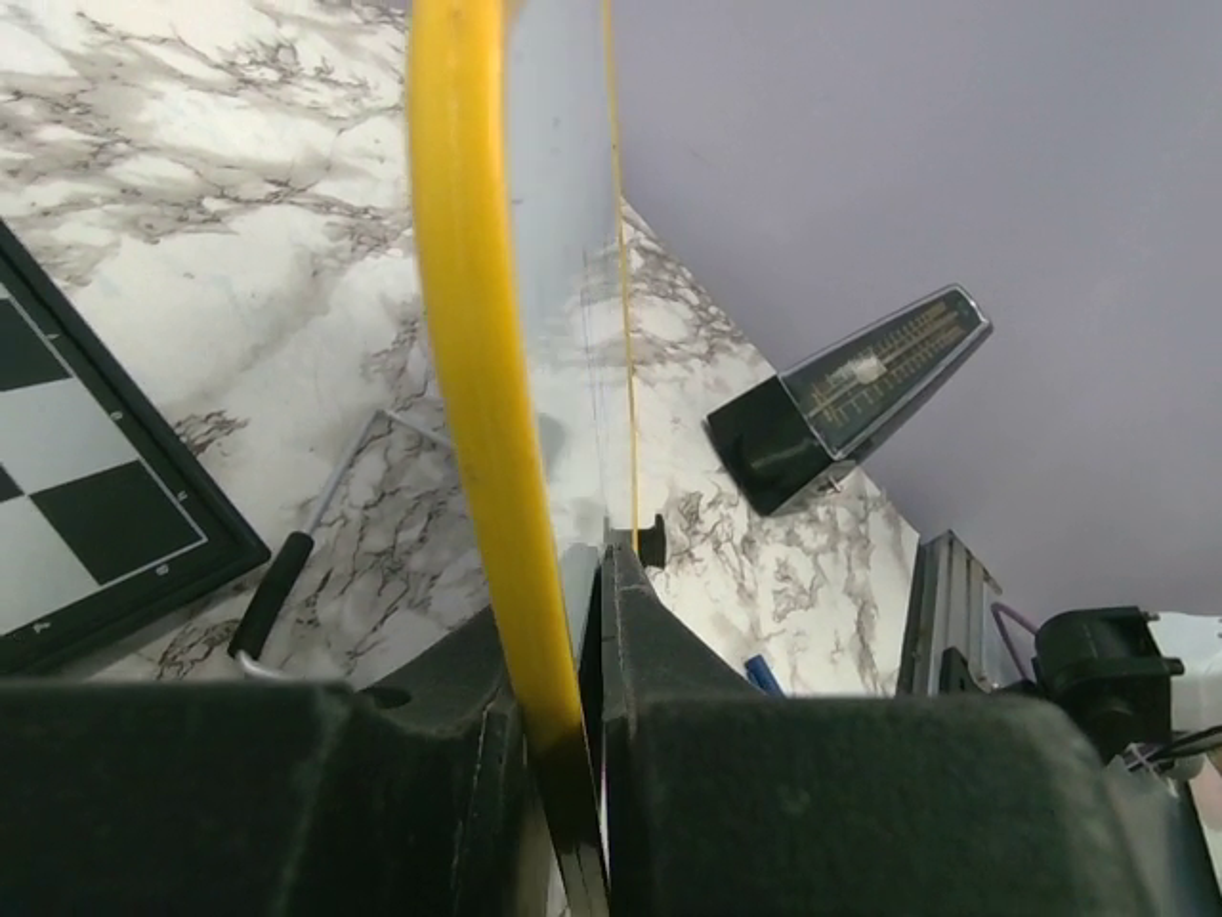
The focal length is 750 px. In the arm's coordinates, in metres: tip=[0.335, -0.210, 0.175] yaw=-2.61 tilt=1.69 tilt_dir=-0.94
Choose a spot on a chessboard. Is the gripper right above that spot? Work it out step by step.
Chessboard: at (121, 533)
Spot straight below the gripper: (282, 829)
Error right in the picture ~ -0.083 m
Error up in the picture ~ 0.060 m
Picture right, in the arm's axes = (cos(yaw), sin(yaw)) = (cos(-2.61), sin(-2.61)) = (-0.862, -0.507)
Picture up, in the arm's axes = (-sin(yaw), cos(yaw)) = (0.507, -0.862)
Move = error right * picture right + error up * picture up = -0.083 * (-0.862, -0.507) + 0.060 * (0.507, -0.862) = (0.102, -0.010) m
Goal = tip + move = (0.335, -0.210) + (0.102, -0.010) = (0.437, -0.220) m
Length of the move = sqrt(0.102**2 + (-0.010)**2) = 0.102 m
Lined up (within 0.02 m)? 0.102 >= 0.02, so no
